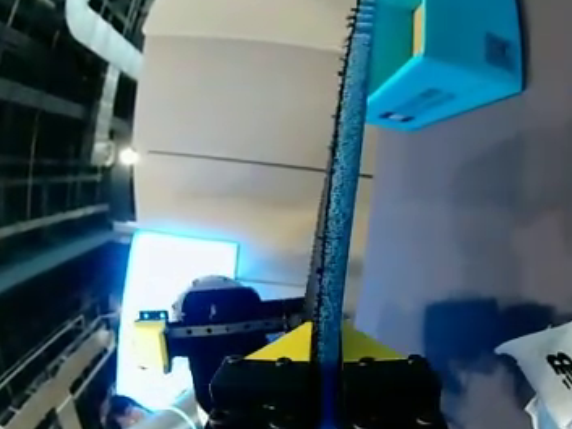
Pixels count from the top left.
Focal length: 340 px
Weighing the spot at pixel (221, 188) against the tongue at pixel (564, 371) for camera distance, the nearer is the tongue at pixel (564, 371).
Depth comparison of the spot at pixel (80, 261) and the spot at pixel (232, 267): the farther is the spot at pixel (80, 261).
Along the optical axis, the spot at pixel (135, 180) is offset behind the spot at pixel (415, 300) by 1.34 meters.
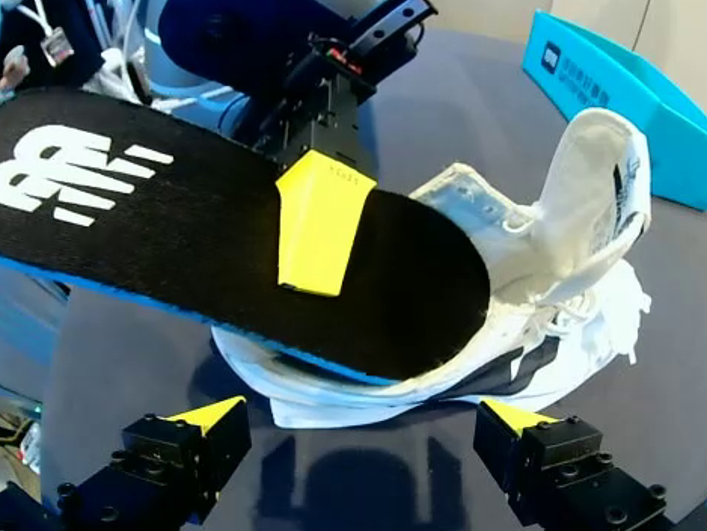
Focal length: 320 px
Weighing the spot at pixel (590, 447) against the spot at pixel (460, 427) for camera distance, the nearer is the spot at pixel (590, 447).
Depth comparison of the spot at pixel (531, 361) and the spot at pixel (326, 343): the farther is the spot at pixel (531, 361).
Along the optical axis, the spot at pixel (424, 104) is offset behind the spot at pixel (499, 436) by 0.29 meters.
